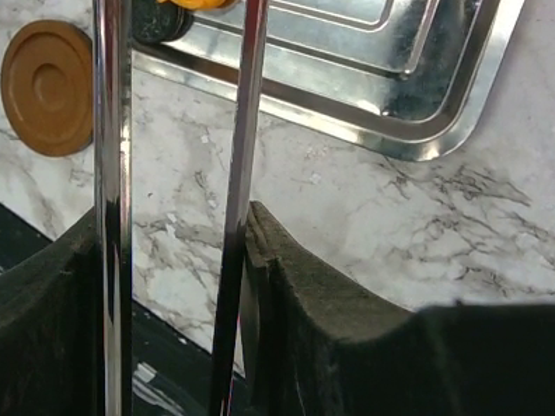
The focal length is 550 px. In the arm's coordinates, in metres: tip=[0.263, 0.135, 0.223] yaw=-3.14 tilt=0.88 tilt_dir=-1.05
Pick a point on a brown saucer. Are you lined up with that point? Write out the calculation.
Brown saucer: at (46, 67)
Spot straight below the gripper: (364, 127)
Gap right in the picture ~ -0.253 m
Gap up in the picture ~ 0.032 m
Picture right, in the arm's axes = (cos(yaw), sin(yaw)) = (cos(-3.14), sin(-3.14)) = (-1.000, -0.002)
Picture up, in the arm's axes = (-sin(yaw), cos(yaw)) = (0.002, -1.000)
Move = gap right * picture right + gap up * picture up = -0.253 * (-1.000, -0.002) + 0.032 * (0.002, -1.000) = (0.253, -0.031) m
Target = tip + move = (0.263, 0.135) + (0.253, -0.031) = (0.516, 0.104) m
Length of the move = sqrt(0.253**2 + (-0.031)**2) = 0.255 m
Lined up (within 0.02 m)? 0.255 >= 0.02, so no
